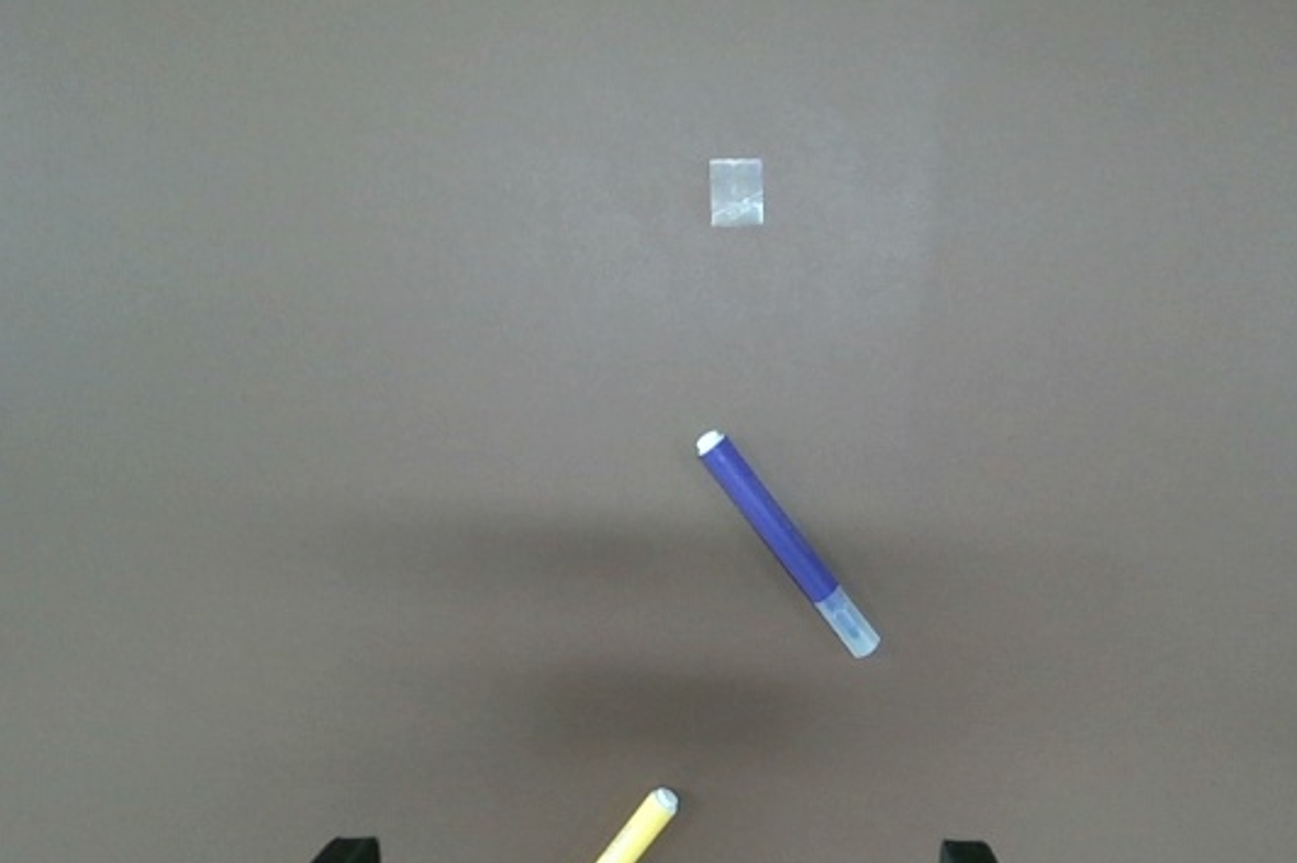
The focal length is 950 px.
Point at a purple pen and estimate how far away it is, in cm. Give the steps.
Pixel: (717, 452)
Edge pixels: (703, 434), (869, 651)
Size in the image = √((869 - 703)² + (651 - 434)²) = 273 px
Real size ≈ 13.4 cm
Distance from the camera = focal length × real size / size in the image = 950 × 13.4 / 273 = 46.6 cm
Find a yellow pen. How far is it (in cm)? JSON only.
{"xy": [657, 810], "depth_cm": 47.2}
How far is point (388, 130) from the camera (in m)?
0.426
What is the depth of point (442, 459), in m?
0.451
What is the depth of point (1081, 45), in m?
0.424
